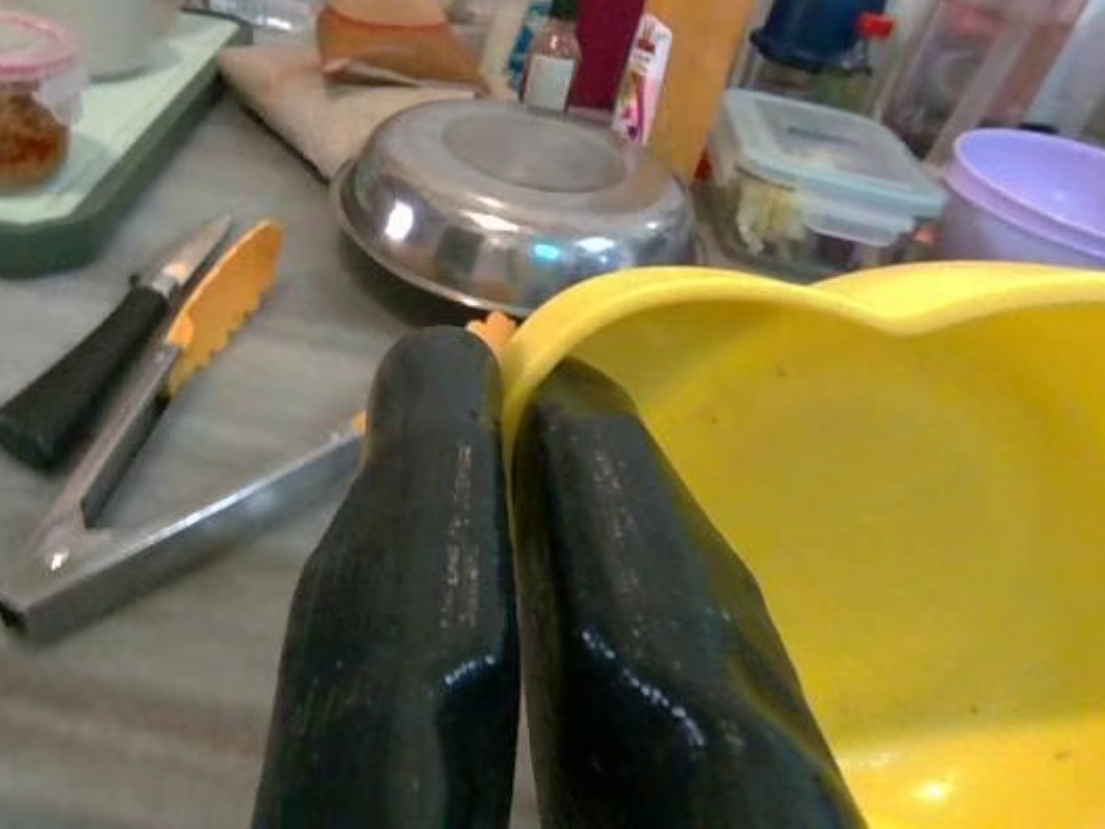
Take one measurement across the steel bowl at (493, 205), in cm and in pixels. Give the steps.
True span ~ 16.0 cm
Edges: (341, 171), (692, 250)
Span in pixels = sqrt((692 - 341)**2 + (250 - 171)**2) = 360 px
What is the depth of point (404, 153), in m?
0.365
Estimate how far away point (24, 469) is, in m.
0.249
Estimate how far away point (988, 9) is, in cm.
47.8
